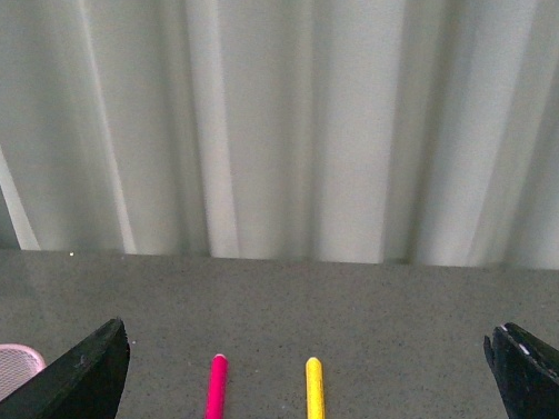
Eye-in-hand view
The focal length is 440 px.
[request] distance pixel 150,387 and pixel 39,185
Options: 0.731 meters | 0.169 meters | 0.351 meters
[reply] 0.351 meters
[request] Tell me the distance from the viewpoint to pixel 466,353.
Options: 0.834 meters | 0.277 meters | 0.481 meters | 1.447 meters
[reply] 0.481 meters
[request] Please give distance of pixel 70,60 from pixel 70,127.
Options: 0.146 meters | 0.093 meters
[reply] 0.093 meters
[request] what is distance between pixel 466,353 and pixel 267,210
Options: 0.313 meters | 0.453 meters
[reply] 0.313 meters
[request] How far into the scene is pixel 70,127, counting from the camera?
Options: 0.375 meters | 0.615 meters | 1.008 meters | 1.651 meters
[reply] 0.615 meters
